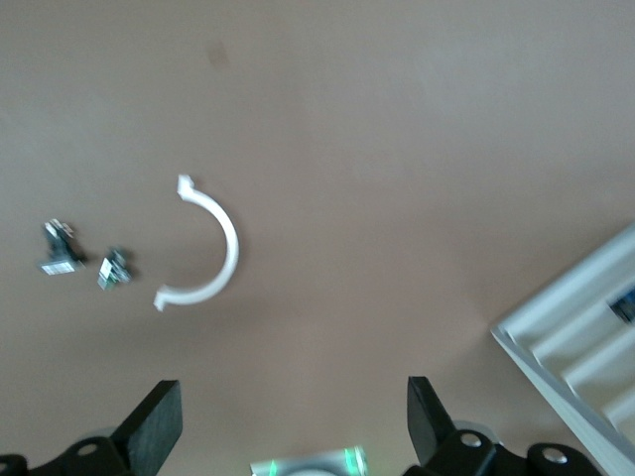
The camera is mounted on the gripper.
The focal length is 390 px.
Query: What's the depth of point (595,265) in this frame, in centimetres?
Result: 56.1
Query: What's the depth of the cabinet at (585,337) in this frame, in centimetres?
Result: 49.7
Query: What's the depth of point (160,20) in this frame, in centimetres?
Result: 48.8
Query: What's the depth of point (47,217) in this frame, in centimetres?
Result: 54.5
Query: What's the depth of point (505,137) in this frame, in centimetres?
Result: 53.2
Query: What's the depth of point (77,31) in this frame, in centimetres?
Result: 48.9
